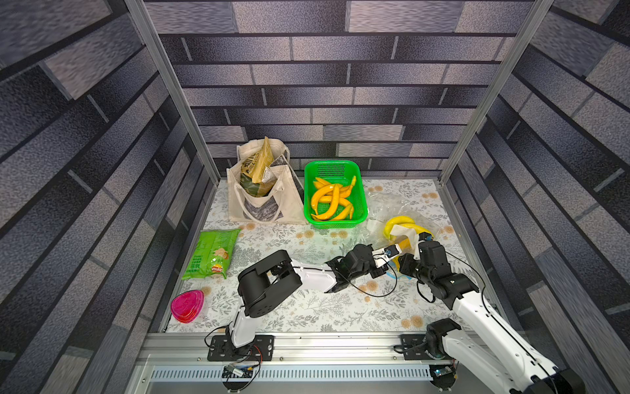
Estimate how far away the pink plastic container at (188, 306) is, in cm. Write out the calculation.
True size ≈ 9.9 cm
Opposite edges: (188, 289), (188, 322)
Size in the image = 322 - 289 = 33 px
Focal length ≈ 240 px
Distance from the camera = focal length · true size / size in the image = 240 · 9.9 / 33 = 72.0 cm
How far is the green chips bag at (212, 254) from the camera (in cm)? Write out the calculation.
True size ≈ 14.5 cm
Opposite edges: (193, 249), (230, 259)
Size in the image = √((230 - 193)² + (259 - 249)²) = 38 px
Distance from the camera = focal length · true size / size in the image = 240 · 14.5 / 38 = 91.6 cm
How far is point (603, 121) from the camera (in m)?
0.557
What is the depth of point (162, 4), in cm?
71.7
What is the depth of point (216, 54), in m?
0.822
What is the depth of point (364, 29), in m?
0.776
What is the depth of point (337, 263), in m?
0.730
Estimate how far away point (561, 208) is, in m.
0.656
